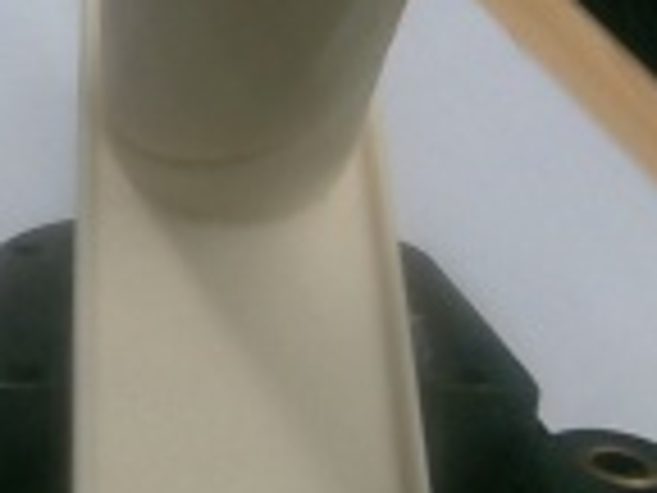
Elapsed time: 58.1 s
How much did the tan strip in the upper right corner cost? Can't tell from the photo.
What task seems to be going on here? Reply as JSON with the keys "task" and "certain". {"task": "unclear, perhaps handling or positioning a cream-coloured part", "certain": false}
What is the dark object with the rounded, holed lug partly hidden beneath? It is partly hidden beneath a long cream-coloured piece with raised edges.
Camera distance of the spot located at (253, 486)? 77mm.
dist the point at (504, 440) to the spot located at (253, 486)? 21mm.
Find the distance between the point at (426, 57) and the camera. 368mm.
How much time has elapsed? 58.1 s
